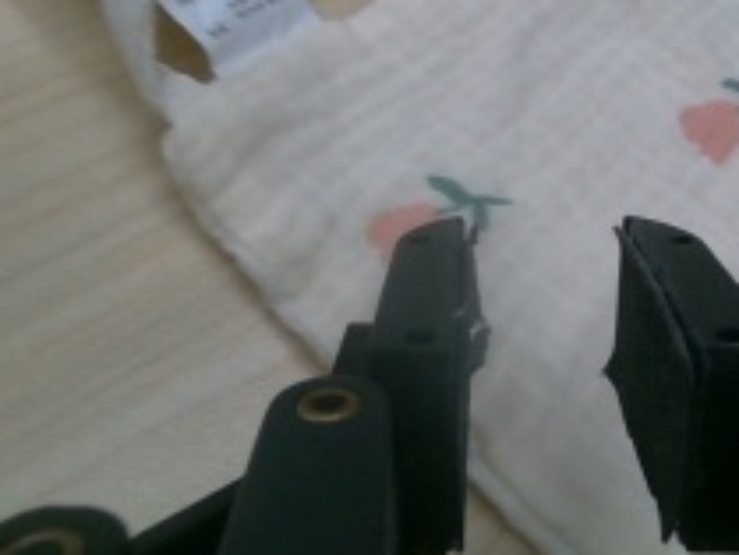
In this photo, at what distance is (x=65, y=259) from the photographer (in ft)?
0.420

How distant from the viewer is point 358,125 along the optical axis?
0.488ft

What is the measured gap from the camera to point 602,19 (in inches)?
6.83

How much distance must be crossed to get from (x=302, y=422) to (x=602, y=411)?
0.079 meters

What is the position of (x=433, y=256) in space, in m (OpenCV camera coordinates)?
(0.008, -0.003, 0.092)

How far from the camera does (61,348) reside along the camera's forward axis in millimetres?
122

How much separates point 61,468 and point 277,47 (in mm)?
84

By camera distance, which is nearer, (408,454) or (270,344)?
(408,454)

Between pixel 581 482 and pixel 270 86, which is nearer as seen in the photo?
pixel 581 482

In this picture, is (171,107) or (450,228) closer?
(450,228)

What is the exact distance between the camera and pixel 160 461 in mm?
118

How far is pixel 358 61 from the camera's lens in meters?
0.155

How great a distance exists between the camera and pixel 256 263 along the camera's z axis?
0.133 m

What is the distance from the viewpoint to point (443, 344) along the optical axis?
7.5 centimetres

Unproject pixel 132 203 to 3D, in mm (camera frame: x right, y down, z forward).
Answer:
(-39, -13, 134)

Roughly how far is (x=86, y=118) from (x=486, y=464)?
91mm

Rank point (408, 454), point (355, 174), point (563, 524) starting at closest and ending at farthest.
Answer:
point (408, 454) < point (563, 524) < point (355, 174)

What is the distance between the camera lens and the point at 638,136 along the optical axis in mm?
160

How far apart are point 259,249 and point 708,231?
0.297 ft

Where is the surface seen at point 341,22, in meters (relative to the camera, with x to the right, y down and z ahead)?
(-0.006, -0.053, 0.159)

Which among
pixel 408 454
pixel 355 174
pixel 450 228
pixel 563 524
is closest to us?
pixel 408 454

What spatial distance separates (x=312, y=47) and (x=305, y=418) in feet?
0.342

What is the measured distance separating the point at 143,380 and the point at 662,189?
10.6 centimetres
